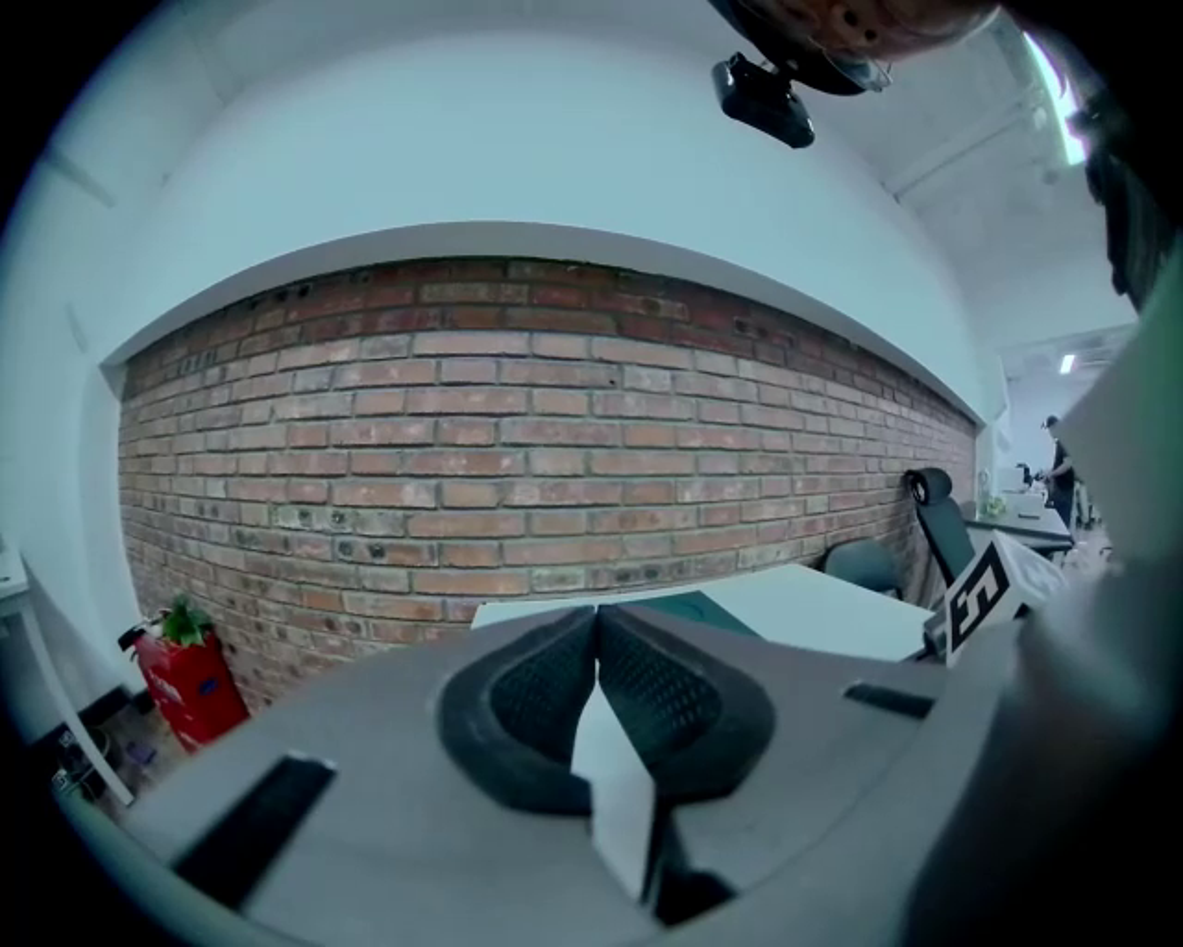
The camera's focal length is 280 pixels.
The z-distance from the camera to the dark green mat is thirty-six centimetres.
